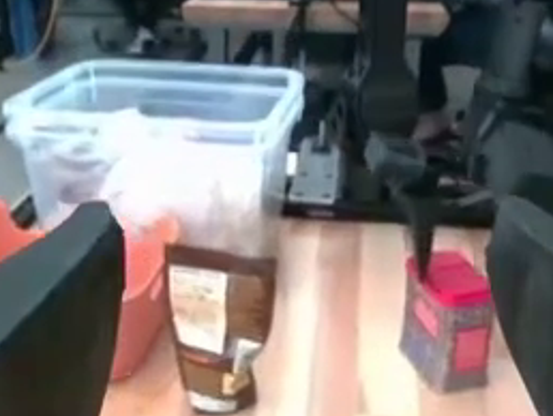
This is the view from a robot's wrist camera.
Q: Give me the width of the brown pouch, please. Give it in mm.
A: 69
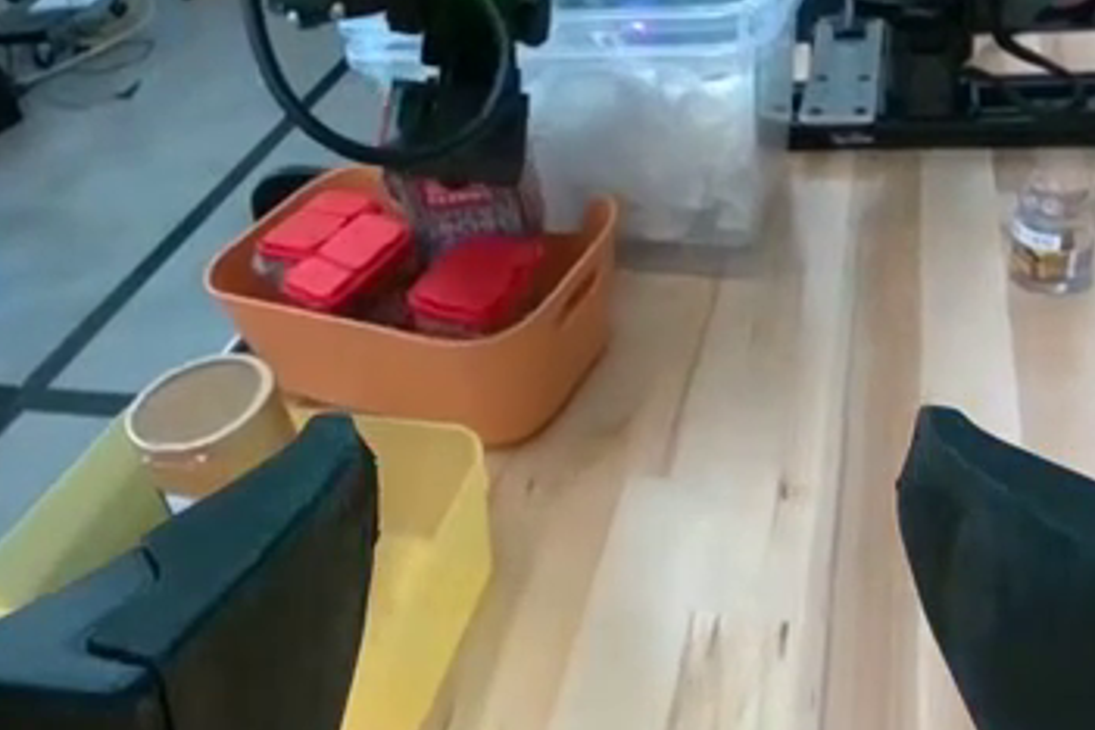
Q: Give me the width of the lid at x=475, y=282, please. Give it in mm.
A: 56
